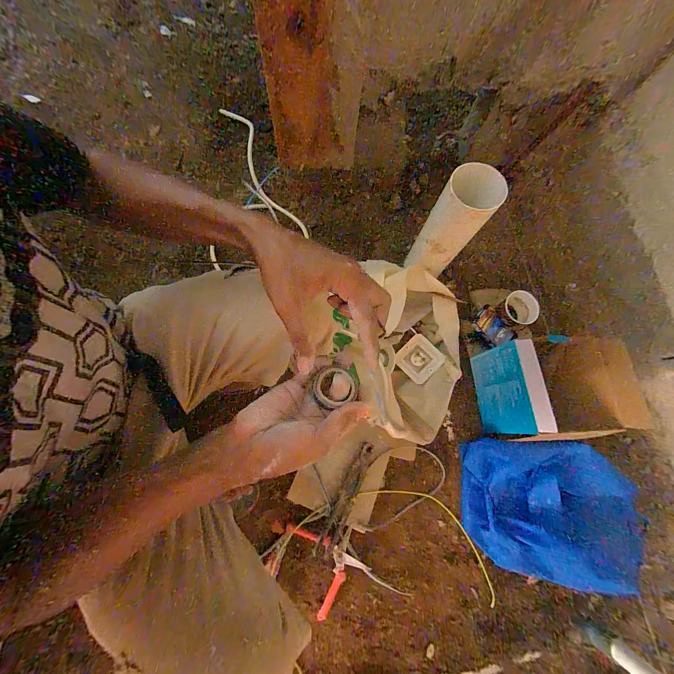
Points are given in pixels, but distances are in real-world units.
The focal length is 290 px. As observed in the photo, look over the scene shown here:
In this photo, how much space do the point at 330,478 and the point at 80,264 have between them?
0.538 meters

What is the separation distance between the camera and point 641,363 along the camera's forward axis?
0.608m

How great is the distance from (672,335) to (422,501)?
0.603m

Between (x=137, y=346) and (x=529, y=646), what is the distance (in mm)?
867

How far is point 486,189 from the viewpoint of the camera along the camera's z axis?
0.427 m

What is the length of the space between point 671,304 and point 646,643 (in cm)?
66.5

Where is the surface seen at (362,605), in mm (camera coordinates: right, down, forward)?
(49, 520, 556)

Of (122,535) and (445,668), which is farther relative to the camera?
(445,668)

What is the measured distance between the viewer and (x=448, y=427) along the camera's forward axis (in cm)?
66.3

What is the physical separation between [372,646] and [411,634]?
7.8 cm

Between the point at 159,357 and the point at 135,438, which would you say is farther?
the point at 159,357

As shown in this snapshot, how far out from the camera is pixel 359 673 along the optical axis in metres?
0.531

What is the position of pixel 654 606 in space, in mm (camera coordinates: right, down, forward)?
(628, 534, 568)

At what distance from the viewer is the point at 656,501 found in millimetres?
599

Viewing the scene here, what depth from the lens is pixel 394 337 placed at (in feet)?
2.013

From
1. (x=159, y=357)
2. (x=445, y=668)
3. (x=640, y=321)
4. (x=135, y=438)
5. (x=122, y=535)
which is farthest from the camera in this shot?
(x=640, y=321)

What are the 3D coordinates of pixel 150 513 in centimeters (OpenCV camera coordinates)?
(-21.6, 20.4, 33.2)

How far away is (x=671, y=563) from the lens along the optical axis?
22.46 inches

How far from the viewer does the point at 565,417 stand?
2.297 feet

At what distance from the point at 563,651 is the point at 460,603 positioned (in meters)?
0.187

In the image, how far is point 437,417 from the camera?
56.2 cm

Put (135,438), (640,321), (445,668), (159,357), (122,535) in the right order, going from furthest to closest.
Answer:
1. (640,321)
2. (445,668)
3. (159,357)
4. (135,438)
5. (122,535)

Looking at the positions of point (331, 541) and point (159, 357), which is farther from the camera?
point (331, 541)
